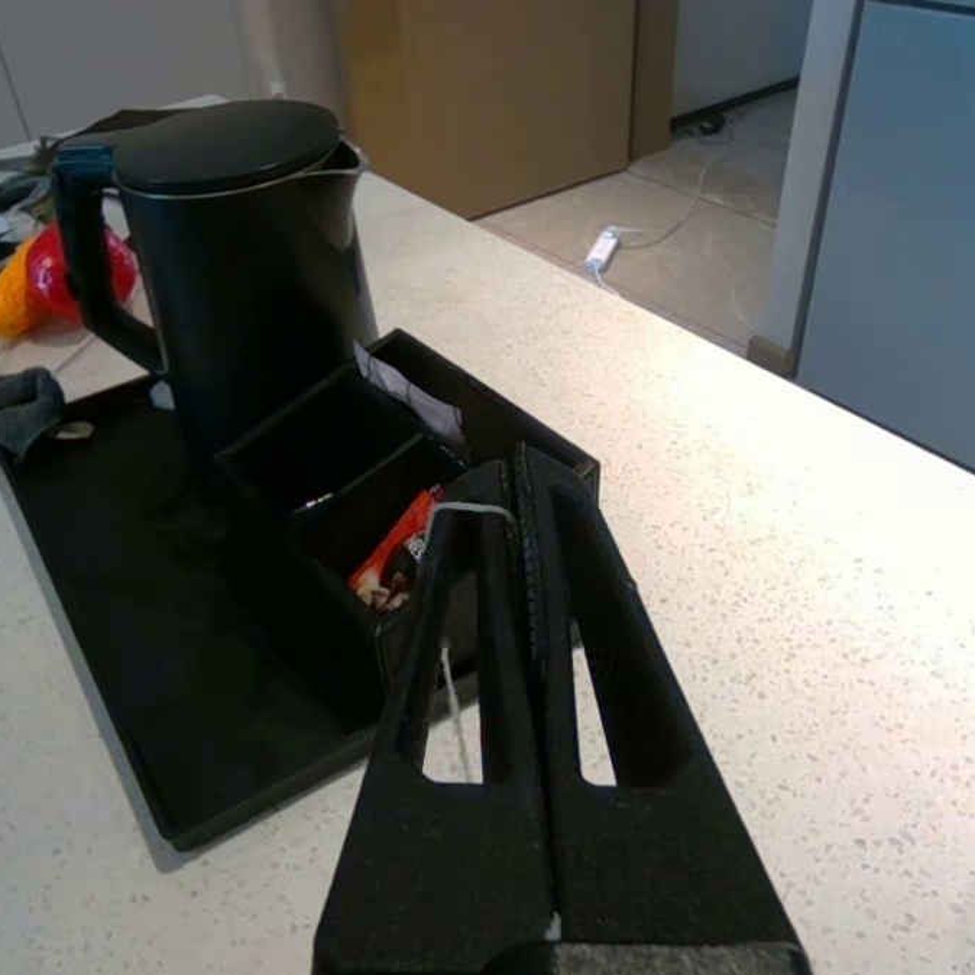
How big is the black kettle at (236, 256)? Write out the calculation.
Actual size: about 16.2 cm
Edges: (142, 126), (323, 377)
Apparent size = sqrt((323 - 142)^2 + (377 - 126)^2) = 309 px
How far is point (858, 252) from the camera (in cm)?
153.3
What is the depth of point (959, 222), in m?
1.368
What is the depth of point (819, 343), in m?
1.671
